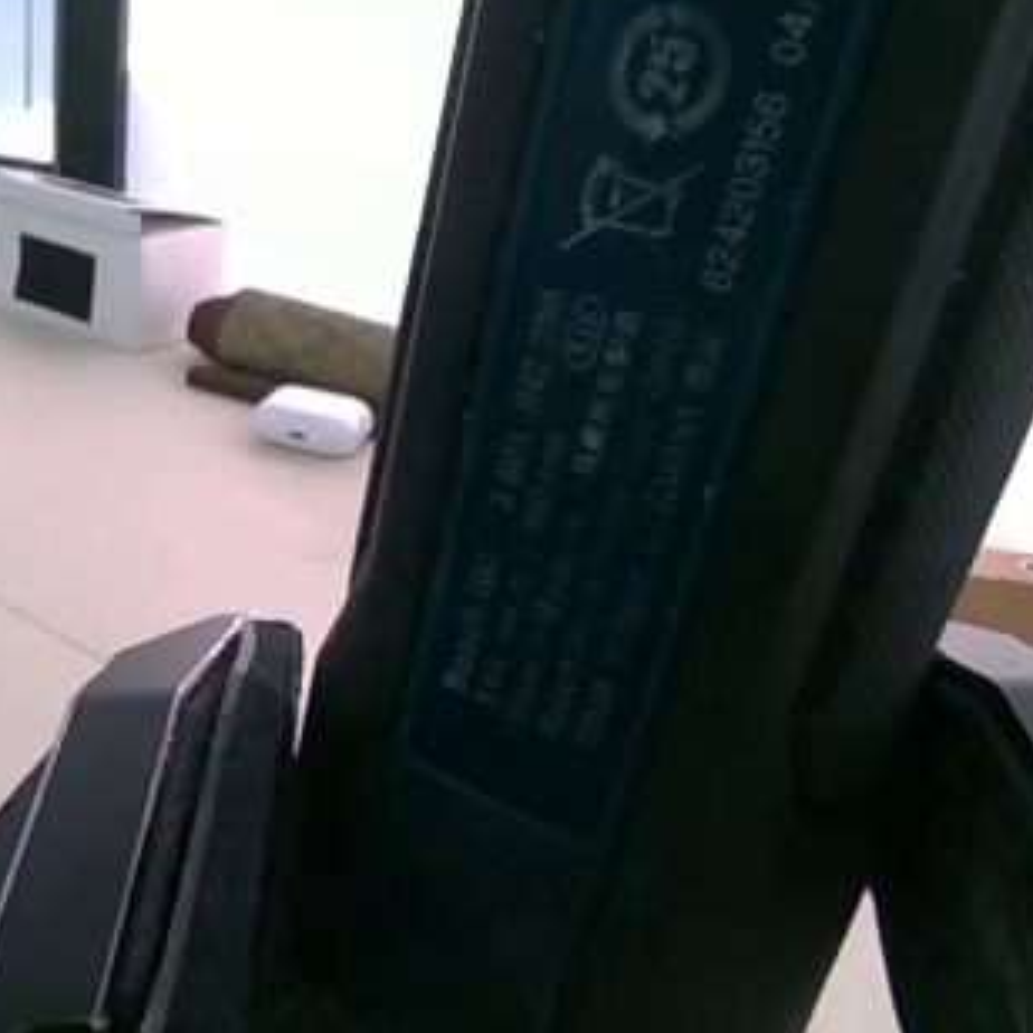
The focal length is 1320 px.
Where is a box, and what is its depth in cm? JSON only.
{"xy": [112, 269], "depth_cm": 70.6}
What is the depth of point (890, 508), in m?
0.065
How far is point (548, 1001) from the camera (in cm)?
7.7
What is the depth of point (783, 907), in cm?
7.6
